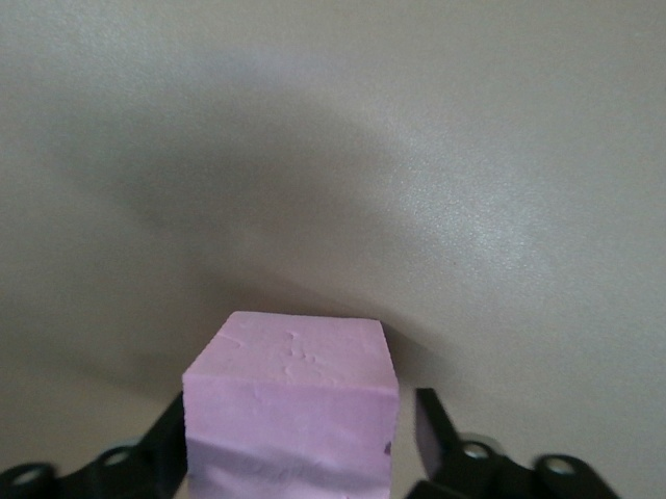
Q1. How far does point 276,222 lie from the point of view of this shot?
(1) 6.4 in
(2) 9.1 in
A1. 1

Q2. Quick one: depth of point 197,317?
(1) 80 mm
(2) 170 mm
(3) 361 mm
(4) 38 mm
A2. 2

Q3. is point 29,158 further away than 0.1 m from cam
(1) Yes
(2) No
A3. 1

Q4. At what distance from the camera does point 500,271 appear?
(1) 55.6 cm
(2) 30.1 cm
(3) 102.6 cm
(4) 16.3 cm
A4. 4

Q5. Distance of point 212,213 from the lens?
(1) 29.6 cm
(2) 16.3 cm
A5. 2

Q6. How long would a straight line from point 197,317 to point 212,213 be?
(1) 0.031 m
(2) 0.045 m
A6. 2

